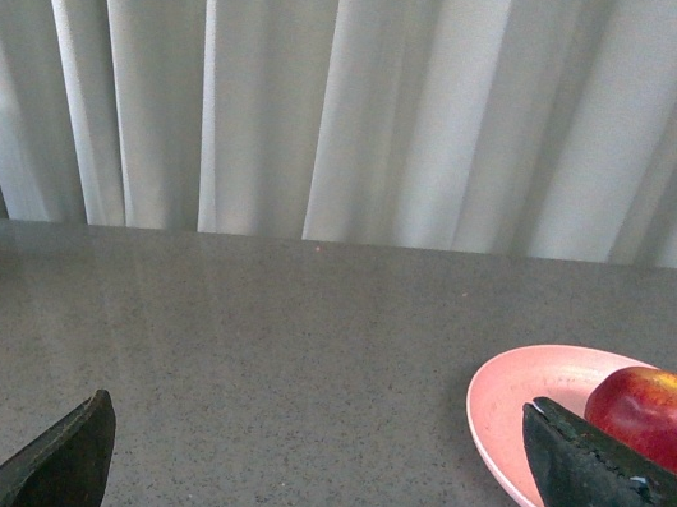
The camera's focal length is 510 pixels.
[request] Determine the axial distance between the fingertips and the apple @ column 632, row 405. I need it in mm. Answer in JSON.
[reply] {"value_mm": 196}
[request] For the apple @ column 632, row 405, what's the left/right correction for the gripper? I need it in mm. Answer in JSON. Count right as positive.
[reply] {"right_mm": 250}
